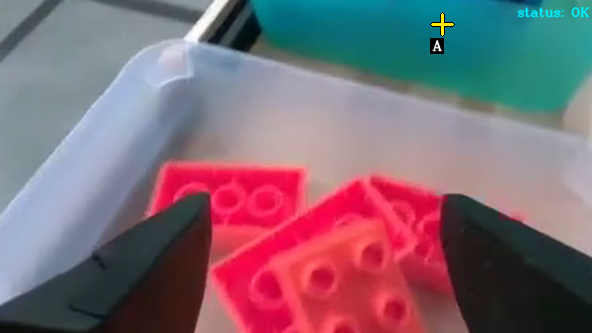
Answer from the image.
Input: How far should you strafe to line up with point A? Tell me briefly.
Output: Estimate: 57 mm right.
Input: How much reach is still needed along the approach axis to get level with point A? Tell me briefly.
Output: 130 mm along the approach axis.
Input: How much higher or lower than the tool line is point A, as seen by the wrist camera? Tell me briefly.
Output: Moving 24 mm up aligns it.
